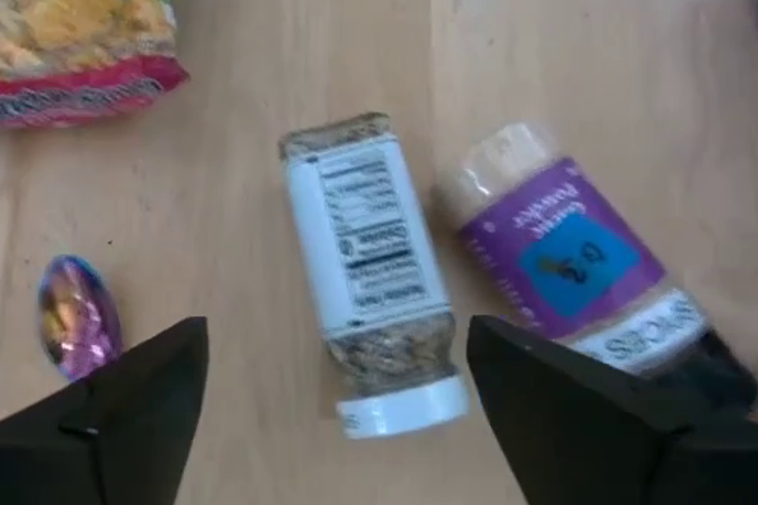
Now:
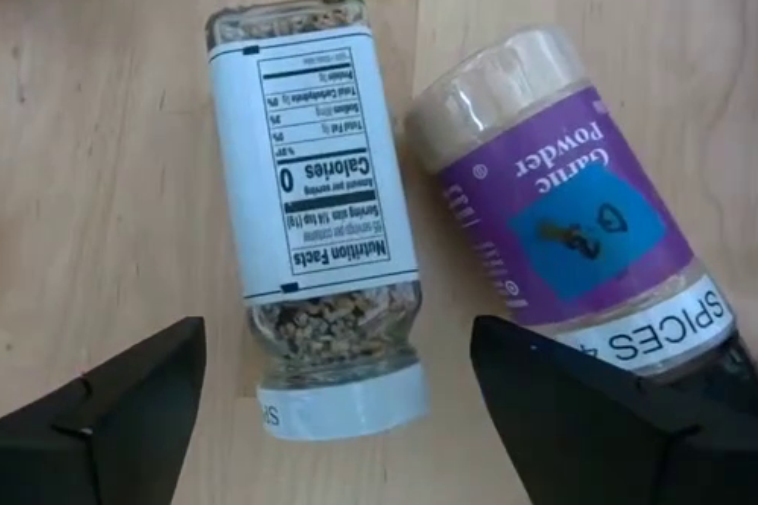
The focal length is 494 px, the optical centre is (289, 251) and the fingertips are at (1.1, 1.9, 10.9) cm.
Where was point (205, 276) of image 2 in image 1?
[289, 320]
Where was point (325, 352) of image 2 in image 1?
[387, 370]
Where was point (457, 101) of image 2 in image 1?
[467, 177]
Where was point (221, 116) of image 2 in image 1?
[294, 207]
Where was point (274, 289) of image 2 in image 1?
[343, 326]
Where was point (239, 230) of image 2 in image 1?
[313, 284]
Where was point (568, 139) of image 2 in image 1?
[550, 197]
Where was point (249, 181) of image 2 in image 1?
[319, 250]
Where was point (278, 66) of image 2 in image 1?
[332, 168]
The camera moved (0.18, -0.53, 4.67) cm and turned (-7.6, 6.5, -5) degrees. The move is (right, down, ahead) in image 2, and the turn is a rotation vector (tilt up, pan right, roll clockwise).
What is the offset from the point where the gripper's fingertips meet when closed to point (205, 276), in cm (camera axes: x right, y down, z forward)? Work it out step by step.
In image 1: (289, 320)
Lens distortion: small
Without the rotation = (289, 320) rotated by (7.6, -6.5, 5) degrees = (230, 252)
Parallax in x = 230 - 205 = 25 px
Pixels from centre = 230 - 289 = -59 px
Depth = (focal length × move right - pixels from centre × move ahead) / parallax = (494 × 0.18 - (-59) × 4.67) / 25 = (88.92 - (-275.53)) / 25 = 364.45 / 25 = 14.6 cm
Right of the camera = (x - centre x) × depth / focal length = (205 - 289) × 14.6 / 494 = -2.5 cm
Down from the camera = (y - centre y) × depth / focal length = (276 - 251) × 14.6 / 494 = 0.7 cm
Offset = (right, down, depth) - fingertips = (-2.5, 0.7, 14.6) - (1.1, 1.9, 10.9) = (-3.6, -1.2, 3.7) cm
Would closing now pinch that exact spot? no
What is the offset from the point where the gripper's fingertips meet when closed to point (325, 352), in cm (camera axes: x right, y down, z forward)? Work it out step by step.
In image 1: (387, 370)
Lens distortion: small
Without the rotation = (387, 370) rotated by (7.6, -6.5, 5) degrees = (321, 307)
Parallax in y = 307 - 352 = -45 px
Pixels from centre = 307 - 251 = 56 px
Depth = (focal length × move down - pixels from centre × move ahead) / parallax = (494 × (-0.53) - 56 × 4.67) / (-45) = (-261.82 - 261.52) / (-45) = -523.34 / (-45) = 11.6 cm
Right of the camera = (x - centre x) × depth / focal length = (325 - 289) × 11.6 / 494 = 0.8 cm
Down from the camera = (y - centre y) × depth / focal length = (352 - 251) × 11.6 / 494 = 2.4 cm
Offset = (right, down, depth) - fingertips = (0.8, 2.4, 11.6) - (1.1, 1.9, 10.9) = (-0.3, 0.5, 0.7) cm
Would closing now pinch that exact spot? yes
